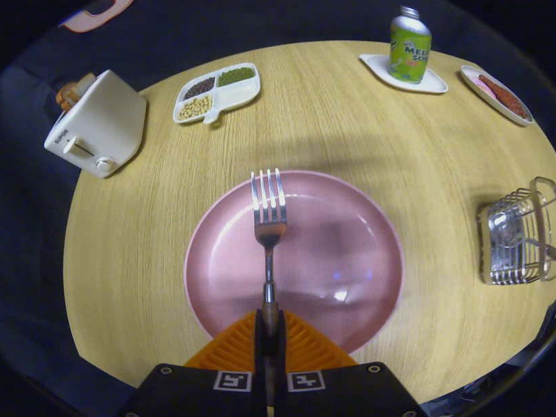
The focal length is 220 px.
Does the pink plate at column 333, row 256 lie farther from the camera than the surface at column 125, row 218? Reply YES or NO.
NO
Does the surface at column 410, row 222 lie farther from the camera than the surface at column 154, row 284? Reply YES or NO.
NO
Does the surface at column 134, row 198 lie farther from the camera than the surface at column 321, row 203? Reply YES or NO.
YES
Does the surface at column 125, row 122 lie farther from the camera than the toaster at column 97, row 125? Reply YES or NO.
YES
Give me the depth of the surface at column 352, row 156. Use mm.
243 millimetres
